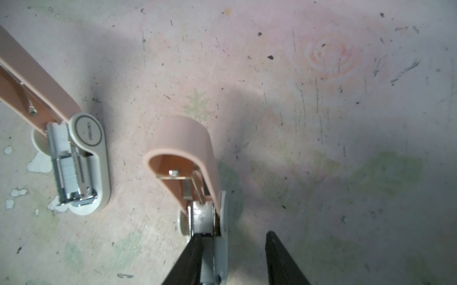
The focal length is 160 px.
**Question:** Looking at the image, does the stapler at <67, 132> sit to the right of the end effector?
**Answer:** No.

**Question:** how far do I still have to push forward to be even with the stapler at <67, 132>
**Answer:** Counting only the direction the gripper points, the stapler at <67, 132> is ahead of the jaw tips by 1.5 inches.

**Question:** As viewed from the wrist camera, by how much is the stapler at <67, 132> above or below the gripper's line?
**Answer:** In the end effector frame, the vertical misalignment between the approach axis and the stapler at <67, 132> is 1.9 inches up.

